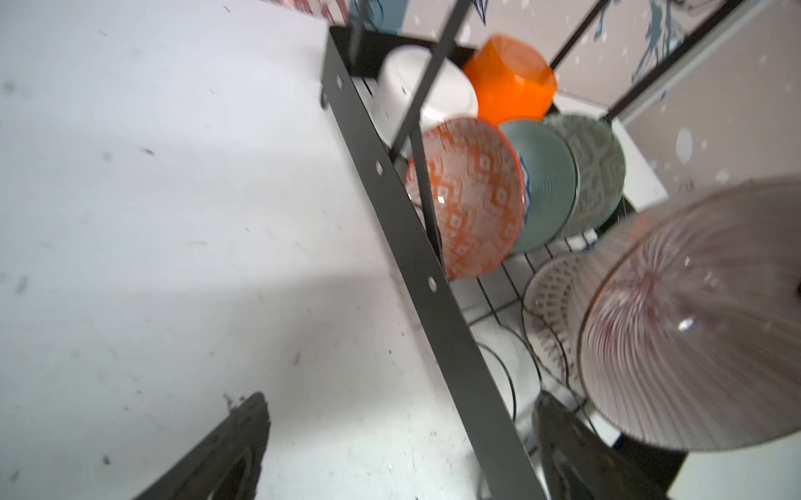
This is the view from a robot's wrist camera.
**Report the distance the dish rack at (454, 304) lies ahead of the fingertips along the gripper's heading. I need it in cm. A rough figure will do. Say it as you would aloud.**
eight centimetres

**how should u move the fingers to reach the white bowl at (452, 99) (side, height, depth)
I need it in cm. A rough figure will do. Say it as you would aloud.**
five centimetres right / eight centimetres up / twenty-four centimetres forward

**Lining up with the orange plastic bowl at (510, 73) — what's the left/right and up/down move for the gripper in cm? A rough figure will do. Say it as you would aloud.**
eleven centimetres right / ten centimetres up

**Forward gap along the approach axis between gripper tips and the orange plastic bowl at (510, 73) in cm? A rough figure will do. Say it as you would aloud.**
twenty-six centimetres

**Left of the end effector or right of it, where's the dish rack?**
right

